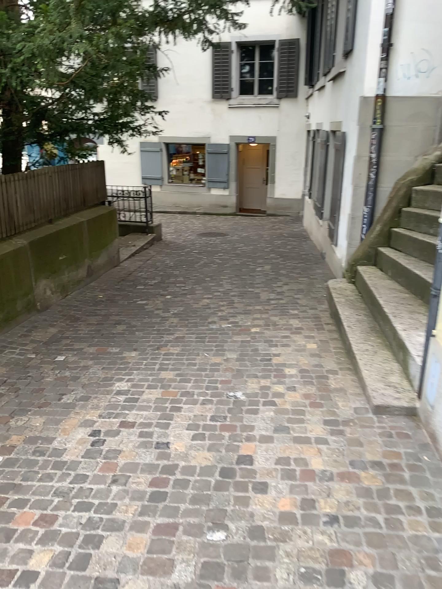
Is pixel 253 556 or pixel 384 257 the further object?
pixel 384 257

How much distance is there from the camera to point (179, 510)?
2.22 m

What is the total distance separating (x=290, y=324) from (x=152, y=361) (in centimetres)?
145

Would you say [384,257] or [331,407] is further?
[384,257]

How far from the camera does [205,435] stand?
2834 mm

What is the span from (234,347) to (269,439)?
4.71 feet

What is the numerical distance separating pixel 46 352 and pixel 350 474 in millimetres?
2753

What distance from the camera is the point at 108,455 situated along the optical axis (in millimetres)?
2662

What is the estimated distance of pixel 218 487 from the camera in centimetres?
237

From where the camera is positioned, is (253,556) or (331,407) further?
(331,407)

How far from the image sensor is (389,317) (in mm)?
3814

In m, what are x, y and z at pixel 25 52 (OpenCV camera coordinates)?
(-1.18, -1.42, 2.96)

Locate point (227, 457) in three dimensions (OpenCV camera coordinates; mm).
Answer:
(42, 905, 2609)

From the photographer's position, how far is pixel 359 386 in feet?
11.0

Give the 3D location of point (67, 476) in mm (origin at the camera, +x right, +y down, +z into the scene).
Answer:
(-783, 962, 2502)

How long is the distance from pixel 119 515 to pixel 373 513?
3.70ft

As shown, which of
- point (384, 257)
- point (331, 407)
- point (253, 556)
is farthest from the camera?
point (384, 257)

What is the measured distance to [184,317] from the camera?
4988 mm

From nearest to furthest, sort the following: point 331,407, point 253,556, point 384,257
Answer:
point 253,556, point 331,407, point 384,257

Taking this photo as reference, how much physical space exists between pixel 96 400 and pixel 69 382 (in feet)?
1.32

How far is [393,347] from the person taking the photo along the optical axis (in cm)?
361

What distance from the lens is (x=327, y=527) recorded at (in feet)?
6.84

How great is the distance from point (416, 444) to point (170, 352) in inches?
82.2
